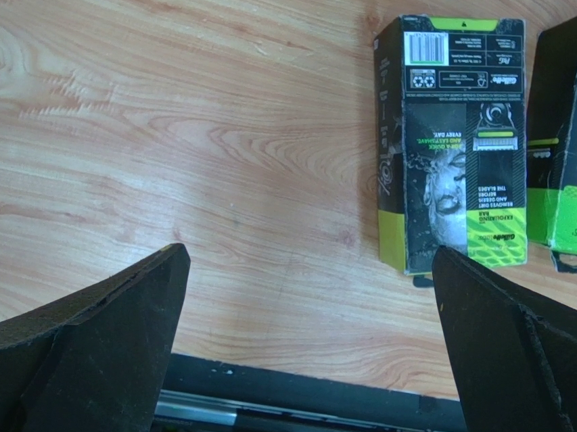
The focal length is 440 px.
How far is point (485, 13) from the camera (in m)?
0.369
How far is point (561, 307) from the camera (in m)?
0.094
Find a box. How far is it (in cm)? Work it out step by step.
Position in the image: (449, 59)
Edges: (378, 145), (524, 143)
Size in pixels = √((524 - 378)² + (145 - 143)²) = 146 px
Actual size ≈ 10.7 cm
Distance = focal length × actual size / size in pixels = 440 × 10.7 / 146 = 32.2 cm
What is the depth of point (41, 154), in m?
0.307
